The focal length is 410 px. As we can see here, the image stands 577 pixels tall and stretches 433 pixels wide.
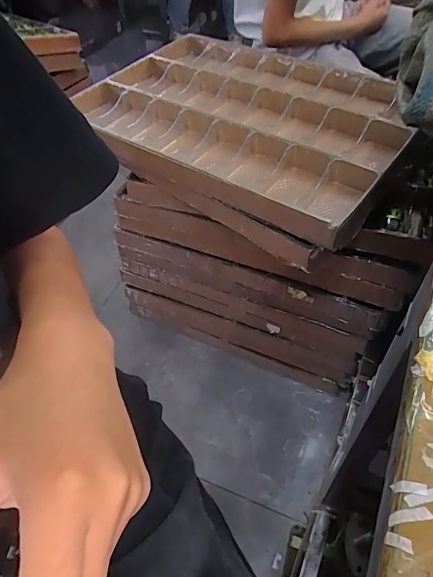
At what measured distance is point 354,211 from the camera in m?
0.60

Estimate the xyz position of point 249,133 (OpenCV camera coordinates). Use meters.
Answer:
(0.060, -0.276, 0.725)

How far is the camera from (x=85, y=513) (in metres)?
0.13

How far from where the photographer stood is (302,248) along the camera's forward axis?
2.059 feet

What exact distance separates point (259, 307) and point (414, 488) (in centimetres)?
76.4

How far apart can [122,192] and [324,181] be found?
16.53 inches

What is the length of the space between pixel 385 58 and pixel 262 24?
0.40 metres

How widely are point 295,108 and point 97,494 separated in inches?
32.03

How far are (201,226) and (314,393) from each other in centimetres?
54.9

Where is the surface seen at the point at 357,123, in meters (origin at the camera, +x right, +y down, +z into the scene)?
(0.258, -0.302, 0.744)

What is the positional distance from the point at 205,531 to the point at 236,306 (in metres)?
0.63

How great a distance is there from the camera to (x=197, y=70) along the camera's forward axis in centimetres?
87.8

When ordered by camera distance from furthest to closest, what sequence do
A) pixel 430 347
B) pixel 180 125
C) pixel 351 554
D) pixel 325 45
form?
pixel 325 45
pixel 180 125
pixel 351 554
pixel 430 347

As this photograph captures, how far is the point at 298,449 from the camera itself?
95.9cm

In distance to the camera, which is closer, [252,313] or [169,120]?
[169,120]

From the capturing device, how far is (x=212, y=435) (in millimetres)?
1015

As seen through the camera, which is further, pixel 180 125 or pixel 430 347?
pixel 180 125

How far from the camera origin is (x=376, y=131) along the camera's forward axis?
0.73 m

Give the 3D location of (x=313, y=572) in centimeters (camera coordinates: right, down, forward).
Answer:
(16.0, 46.5, 66.6)

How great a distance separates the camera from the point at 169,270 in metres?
1.00

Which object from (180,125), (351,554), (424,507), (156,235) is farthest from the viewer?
(156,235)

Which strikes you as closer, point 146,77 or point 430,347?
point 430,347

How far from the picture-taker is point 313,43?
103.5 centimetres
